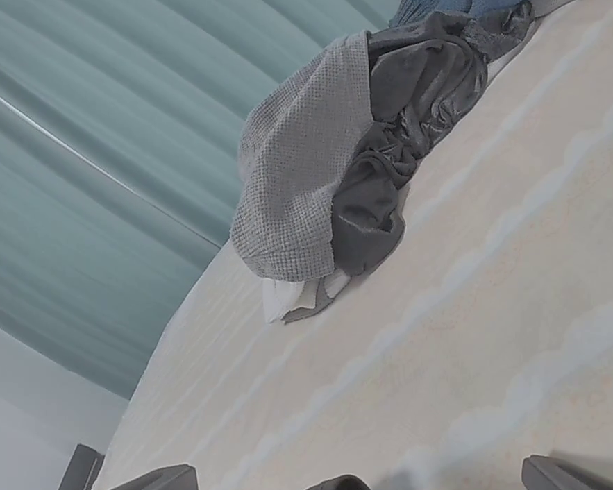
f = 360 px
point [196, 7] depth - 126.1cm.
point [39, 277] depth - 189.7cm.
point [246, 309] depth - 48.5cm.
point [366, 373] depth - 18.3cm.
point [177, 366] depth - 71.8cm.
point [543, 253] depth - 12.8cm.
